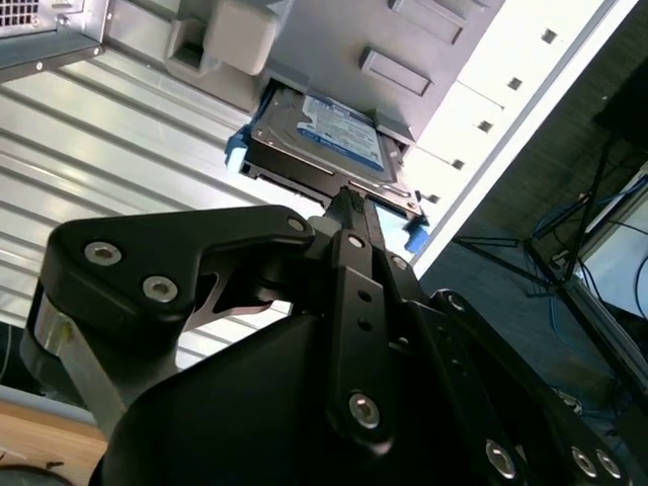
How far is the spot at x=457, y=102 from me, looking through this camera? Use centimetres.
33.7cm.
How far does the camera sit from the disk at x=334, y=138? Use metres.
0.251m.
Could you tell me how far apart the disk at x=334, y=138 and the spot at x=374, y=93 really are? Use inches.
3.9in.
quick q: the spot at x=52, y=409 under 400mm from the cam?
Nope.
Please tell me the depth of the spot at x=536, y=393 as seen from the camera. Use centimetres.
9.5cm.
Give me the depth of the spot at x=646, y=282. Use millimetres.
1283mm.
